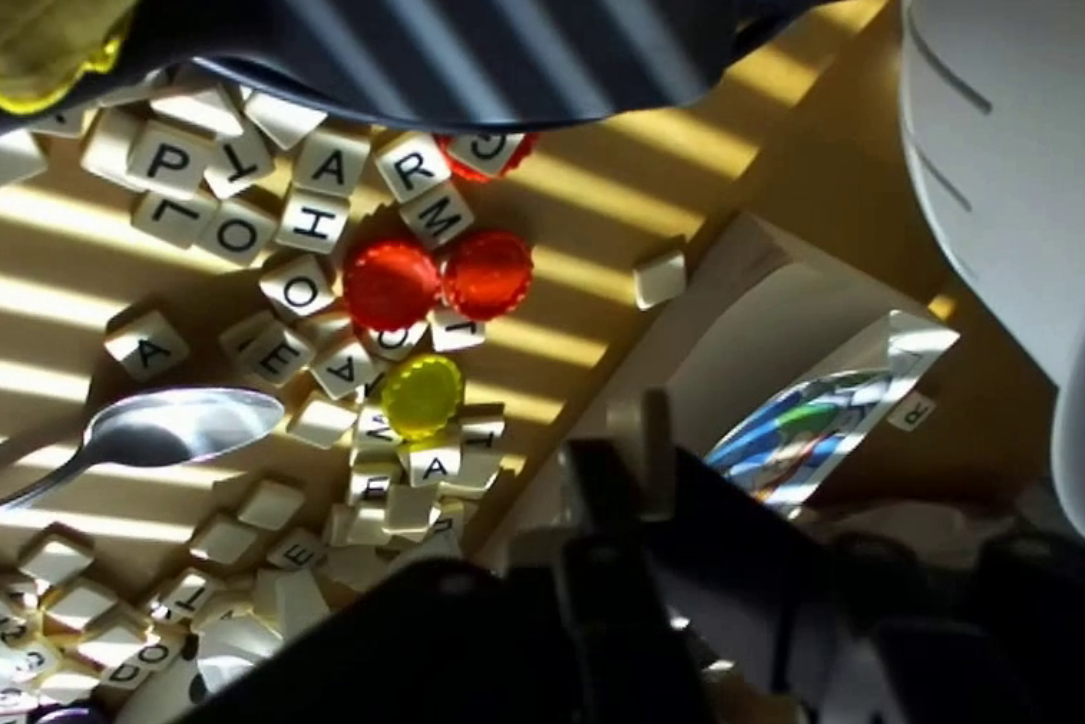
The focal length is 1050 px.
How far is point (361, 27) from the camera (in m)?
0.253
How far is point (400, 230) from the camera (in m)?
0.329
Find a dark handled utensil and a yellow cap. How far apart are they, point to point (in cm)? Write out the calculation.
Dark handled utensil: at (475, 13), depth ≈ 24.5 cm
Yellow cap: at (423, 396), depth ≈ 36.4 cm
Gap across the image ≈ 9.3 cm
Depth gap = 36.4 − 24.5 = 11.9 cm
Straight-line distance = √(gap across the image² + depth gap²) = √(9.3² + 11.9²) = 15.1 cm
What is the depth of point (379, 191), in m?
0.318
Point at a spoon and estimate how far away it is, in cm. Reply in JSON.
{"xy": [172, 429], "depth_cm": 33.6}
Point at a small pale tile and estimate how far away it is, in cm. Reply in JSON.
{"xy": [657, 452], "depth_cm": 15.5}
